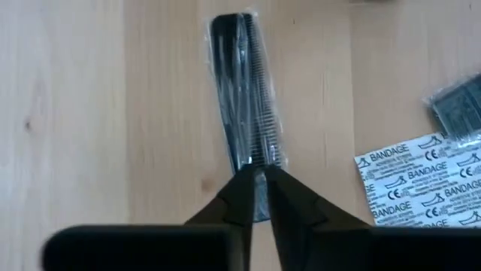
Need the left-right offset of the wrapped black comb at pixel (247,159) wrt the fingertips.
Answer: left 0.6 centimeters
how far ahead along the gripper direction is the bandage packet at pixel (417,177)
A) 4.4 centimeters
B) 3.1 centimeters
Answer: B)
Forward gap along the gripper's pointing direction between gripper tips and the wrapped black comb at pixel (247,159)?
A) 1.0 centimeters
B) 3.5 centimeters
C) 1.9 centimeters
D) 0.5 centimeters
Answer: B)
Should the jaws be shifted right to match up with the bandage packet at pixel (417,177)?
A) Yes
B) No
Answer: A)
